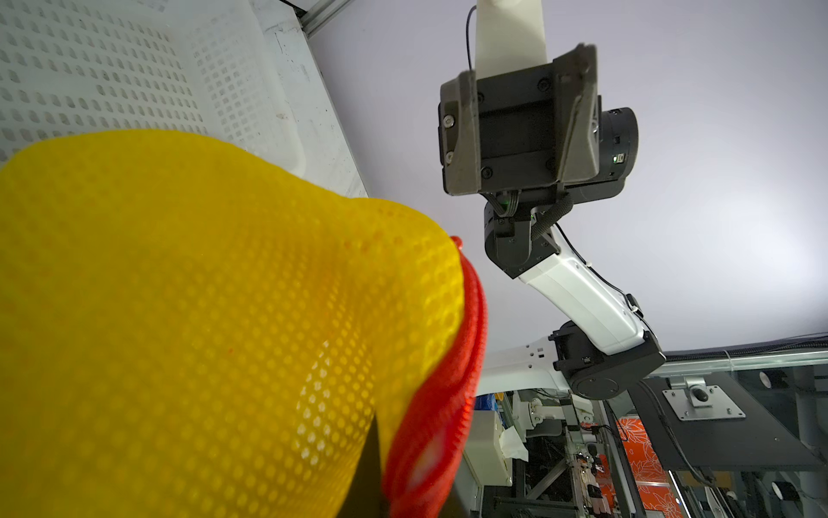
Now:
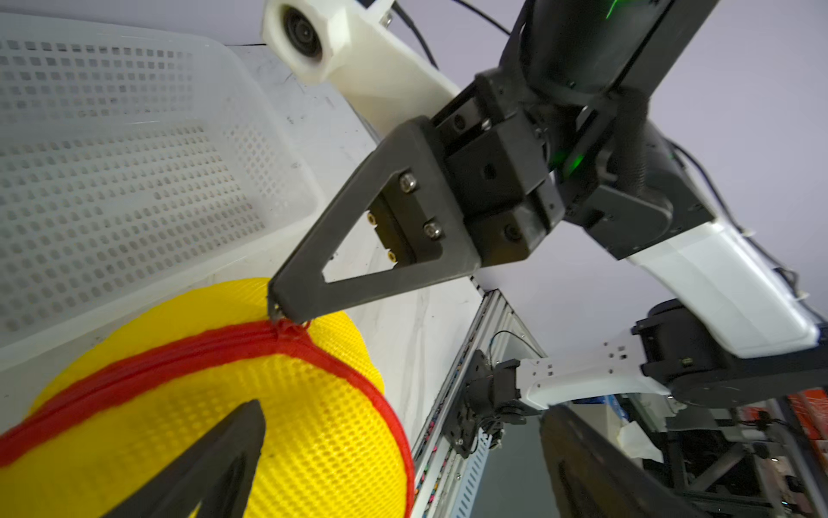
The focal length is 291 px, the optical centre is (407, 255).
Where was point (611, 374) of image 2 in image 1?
[530, 369]
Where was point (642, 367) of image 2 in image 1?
[554, 363]
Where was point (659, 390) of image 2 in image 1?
[561, 384]
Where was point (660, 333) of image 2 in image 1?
[569, 340]
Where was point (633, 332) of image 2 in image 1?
[549, 338]
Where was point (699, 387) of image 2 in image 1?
[586, 379]
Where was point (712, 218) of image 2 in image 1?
moved
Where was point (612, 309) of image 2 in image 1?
[513, 327]
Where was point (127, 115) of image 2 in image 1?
out of view
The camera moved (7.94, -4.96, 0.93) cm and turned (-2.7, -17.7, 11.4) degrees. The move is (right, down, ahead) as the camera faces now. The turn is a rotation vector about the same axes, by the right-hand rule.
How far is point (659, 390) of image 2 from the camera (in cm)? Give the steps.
Same point in image 1: (561, 384)
Lens distortion: small, but non-square pixels can throw off triangulation
Estimated depth: about 32.3 cm
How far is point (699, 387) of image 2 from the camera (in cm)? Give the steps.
Same point in image 1: (586, 379)
Lens distortion: small
Corrected for the turn = (586, 379) rotated by (2.7, 17.7, -11.4) degrees = (769, 340)
Shift in x = 769 - 699 = 70 px
Pixels from centre = 769 - 407 = 362 px
Depth = (focal length * move right - pixels from centre * move ahead) / shift = (291 * 7.94 - 362 * 0.93) / 70 = (2310.54 - 336.66) / 70 = 1973.88 / 70 = 28.2 cm
